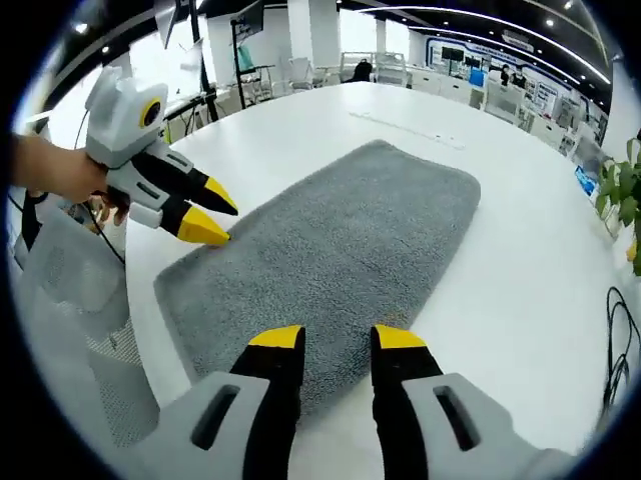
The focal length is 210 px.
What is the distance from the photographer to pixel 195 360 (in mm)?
117

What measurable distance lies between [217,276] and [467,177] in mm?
313

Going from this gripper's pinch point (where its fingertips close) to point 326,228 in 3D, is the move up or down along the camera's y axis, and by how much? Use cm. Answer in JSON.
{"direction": "up", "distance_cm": 6.1}

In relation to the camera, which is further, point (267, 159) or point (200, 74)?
point (200, 74)

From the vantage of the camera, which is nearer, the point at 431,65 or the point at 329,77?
the point at 329,77

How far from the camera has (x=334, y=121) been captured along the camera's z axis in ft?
1.494

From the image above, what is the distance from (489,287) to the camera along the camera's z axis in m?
0.156

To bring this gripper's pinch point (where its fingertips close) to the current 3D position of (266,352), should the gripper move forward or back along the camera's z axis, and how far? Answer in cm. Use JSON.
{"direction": "back", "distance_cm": 4.9}

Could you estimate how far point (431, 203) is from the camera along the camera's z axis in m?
0.210

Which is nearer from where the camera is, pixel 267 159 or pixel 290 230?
pixel 290 230

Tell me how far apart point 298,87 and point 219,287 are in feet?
11.499

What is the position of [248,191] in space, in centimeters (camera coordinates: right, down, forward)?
(-11.7, -6.1, 28.1)

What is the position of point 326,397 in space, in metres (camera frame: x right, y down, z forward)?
(-0.003, 0.102, 0.105)

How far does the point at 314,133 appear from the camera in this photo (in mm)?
404

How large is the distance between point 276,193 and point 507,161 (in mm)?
468

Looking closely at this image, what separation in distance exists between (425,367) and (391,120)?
0.517 metres

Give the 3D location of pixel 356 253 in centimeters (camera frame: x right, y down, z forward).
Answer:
(2.0, 1.6, 17.6)

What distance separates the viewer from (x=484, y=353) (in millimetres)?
117

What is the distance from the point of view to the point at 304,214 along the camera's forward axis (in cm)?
21.4

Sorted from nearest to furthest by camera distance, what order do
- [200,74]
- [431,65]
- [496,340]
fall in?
[496,340], [200,74], [431,65]

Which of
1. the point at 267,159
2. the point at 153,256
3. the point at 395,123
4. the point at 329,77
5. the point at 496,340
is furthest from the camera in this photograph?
the point at 329,77

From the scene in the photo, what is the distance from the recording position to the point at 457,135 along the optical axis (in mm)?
397

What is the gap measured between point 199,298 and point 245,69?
202.6cm

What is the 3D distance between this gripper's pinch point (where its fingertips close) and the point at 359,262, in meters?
0.055

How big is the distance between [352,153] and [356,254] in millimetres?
177

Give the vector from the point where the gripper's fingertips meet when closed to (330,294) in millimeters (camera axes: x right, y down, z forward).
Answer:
(-12, -11, 25)

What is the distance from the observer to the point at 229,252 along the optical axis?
186 mm
